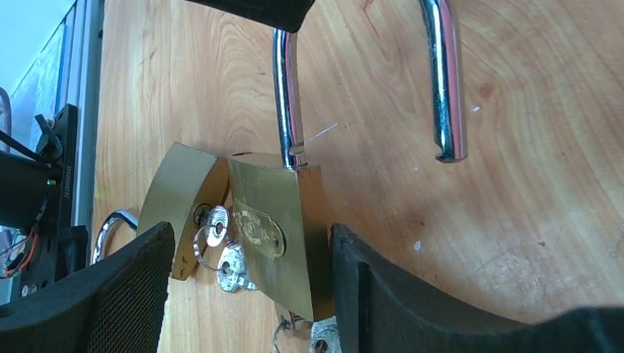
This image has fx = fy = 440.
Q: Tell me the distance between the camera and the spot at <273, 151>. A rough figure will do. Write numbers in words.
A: twenty-two centimetres
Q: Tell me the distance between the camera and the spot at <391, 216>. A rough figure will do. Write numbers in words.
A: sixteen centimetres
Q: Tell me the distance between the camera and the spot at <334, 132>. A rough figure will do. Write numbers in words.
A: nineteen centimetres
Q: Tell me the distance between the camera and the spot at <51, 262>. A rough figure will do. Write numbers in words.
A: thirty-three centimetres
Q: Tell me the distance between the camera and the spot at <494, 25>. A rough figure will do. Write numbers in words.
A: sixteen centimetres
